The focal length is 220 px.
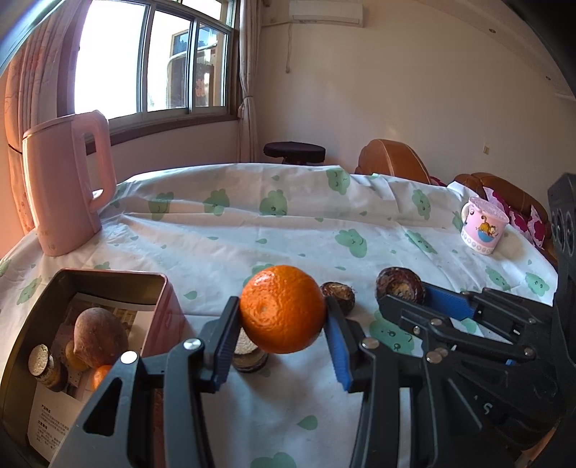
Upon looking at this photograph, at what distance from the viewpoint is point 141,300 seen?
17.2 centimetres

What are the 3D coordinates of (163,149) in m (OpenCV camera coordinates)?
(-0.786, -0.645, 1.206)

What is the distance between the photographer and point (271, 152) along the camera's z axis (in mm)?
1894

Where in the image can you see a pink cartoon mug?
(484, 224)

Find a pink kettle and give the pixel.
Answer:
(65,183)

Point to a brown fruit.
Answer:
(99, 336)

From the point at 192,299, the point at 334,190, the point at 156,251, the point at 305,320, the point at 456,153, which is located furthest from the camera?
the point at 456,153

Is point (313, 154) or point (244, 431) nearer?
point (244, 431)

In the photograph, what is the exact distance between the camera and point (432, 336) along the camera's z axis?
85mm

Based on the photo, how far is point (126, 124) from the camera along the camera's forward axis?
0.892 meters

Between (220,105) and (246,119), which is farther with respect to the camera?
(246,119)

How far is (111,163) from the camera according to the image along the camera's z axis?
25.1cm

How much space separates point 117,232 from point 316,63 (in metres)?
2.502

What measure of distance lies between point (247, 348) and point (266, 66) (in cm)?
269.2

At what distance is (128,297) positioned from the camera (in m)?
0.170

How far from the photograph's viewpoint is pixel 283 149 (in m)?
1.869

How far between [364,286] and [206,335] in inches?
7.22

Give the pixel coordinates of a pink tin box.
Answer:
(89, 284)

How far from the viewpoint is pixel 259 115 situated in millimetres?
2164

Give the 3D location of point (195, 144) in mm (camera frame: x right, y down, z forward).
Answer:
(-681, -803, 1509)

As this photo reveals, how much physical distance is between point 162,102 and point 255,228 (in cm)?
153.6
